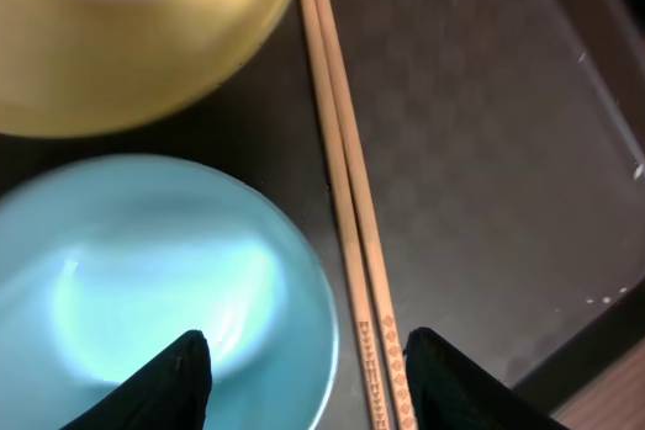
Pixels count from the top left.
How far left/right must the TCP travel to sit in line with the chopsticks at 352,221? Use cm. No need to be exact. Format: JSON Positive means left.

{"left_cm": -2}

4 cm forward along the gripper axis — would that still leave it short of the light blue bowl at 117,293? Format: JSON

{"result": true}

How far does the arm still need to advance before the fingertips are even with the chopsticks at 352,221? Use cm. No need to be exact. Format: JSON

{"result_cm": 8}

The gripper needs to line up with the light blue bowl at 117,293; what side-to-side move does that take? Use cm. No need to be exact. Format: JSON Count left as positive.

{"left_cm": 7}

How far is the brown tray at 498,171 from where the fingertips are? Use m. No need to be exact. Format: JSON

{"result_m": 0.13}

